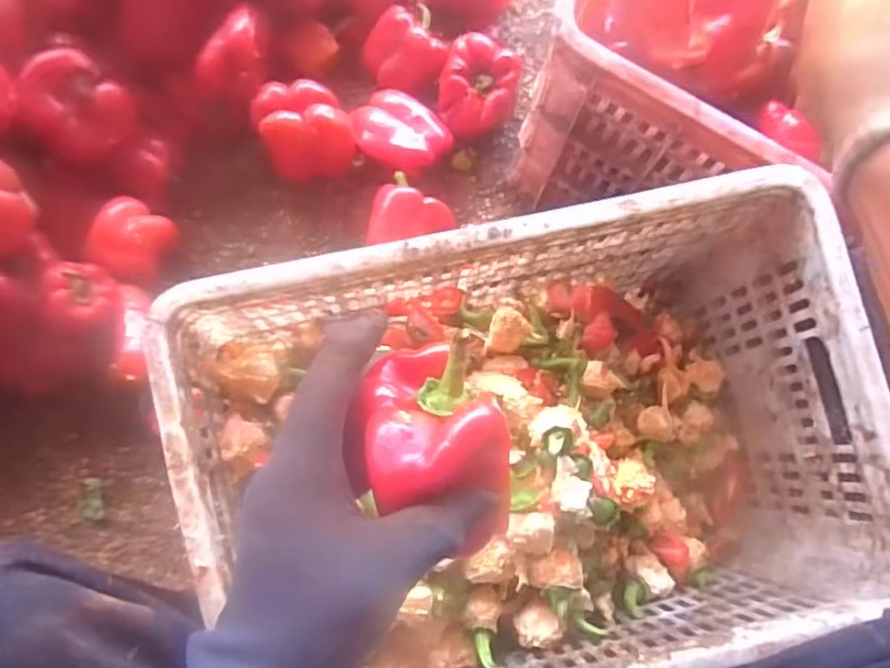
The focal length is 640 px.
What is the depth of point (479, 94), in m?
0.682
